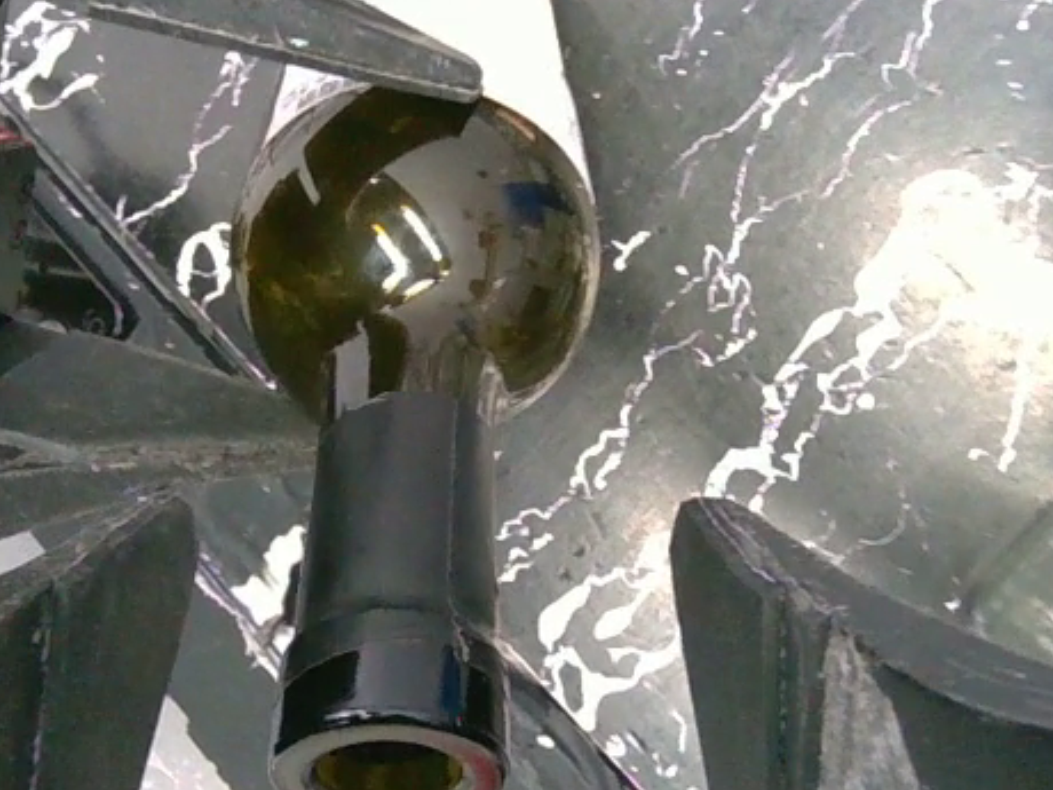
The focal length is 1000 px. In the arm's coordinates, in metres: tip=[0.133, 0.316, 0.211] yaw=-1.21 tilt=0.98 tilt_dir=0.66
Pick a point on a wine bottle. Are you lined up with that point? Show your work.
Wine bottle: pixel (415, 248)
Spot straight below the gripper: (434, 519)
Offset right in the picture ≈ -0.014 m
Offset up in the picture ≈ 0.045 m
Picture right, in the arm's axes = (cos(yaw), sin(yaw)) = (cos(-1.21), sin(-1.21)) = (0.353, -0.936)
Picture up, in the arm's axes = (-sin(yaw), cos(yaw)) = (0.936, 0.353)
Move = offset right × picture right + offset up × picture up = -0.014 × (0.353, -0.936) + 0.045 × (0.936, 0.353) = (0.037, 0.029) m
New position = tip + move = (0.133, 0.316) + (0.037, 0.029) = (0.170, 0.345) m
Length of the move = √(0.037² + 0.029²) = 0.047 m
Lined up (within 0.02 m)? 0.047 ≥ 0.02, so no
